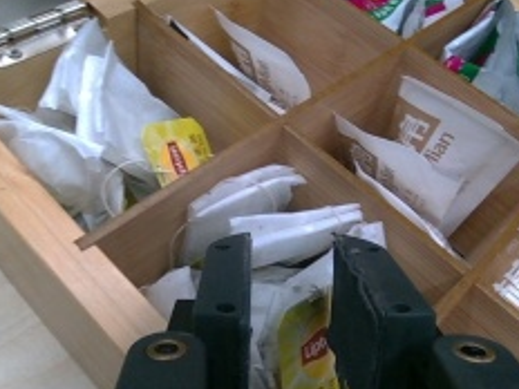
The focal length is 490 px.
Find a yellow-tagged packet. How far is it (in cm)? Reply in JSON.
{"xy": [175, 144], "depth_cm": 15.2}
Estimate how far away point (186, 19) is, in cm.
18.4
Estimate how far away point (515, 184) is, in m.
0.171
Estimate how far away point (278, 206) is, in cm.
15.0
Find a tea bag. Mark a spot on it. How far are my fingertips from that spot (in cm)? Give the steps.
Where the fingertips would meet: pixel (294, 285), depth ≈ 11.4 cm
Tea bag: pixel (251, 193), depth ≈ 14.0 cm
Ahead = object depth - fingertip depth = 14.0 - 11.4 = 2.6 cm
Right of the fingertips ≈ -1.0 cm
Down from the fingertips ≈ -2.5 cm
Distance = √(ahead² + right² + down²) = √(2.6² + (-1.0)² + (-2.5)²) = 3.7 cm
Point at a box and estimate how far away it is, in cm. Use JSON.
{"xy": [77, 271], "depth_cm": 11.1}
